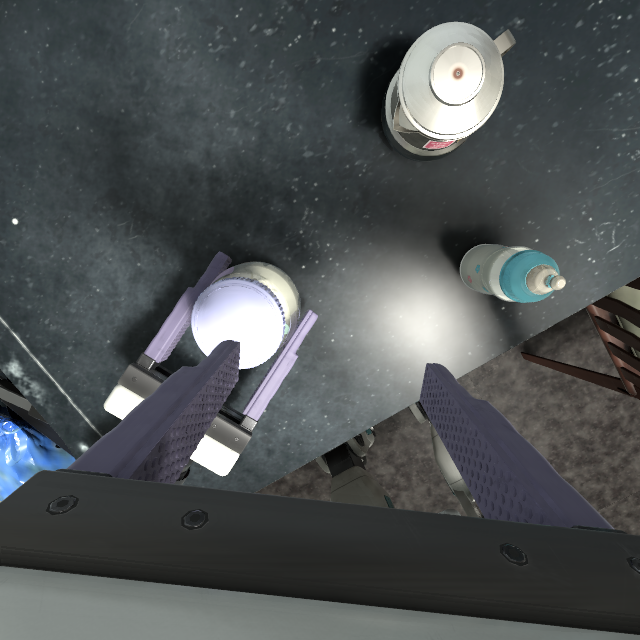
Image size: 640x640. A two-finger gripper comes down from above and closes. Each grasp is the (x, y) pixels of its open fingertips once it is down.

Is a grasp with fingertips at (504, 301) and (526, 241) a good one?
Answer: No

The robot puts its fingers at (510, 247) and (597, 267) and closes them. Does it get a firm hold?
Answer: No

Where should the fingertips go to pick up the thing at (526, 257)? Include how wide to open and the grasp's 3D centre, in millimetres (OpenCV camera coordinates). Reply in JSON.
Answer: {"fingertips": [[522, 311], [544, 243]], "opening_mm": 55, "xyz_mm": [171, -33, 285]}

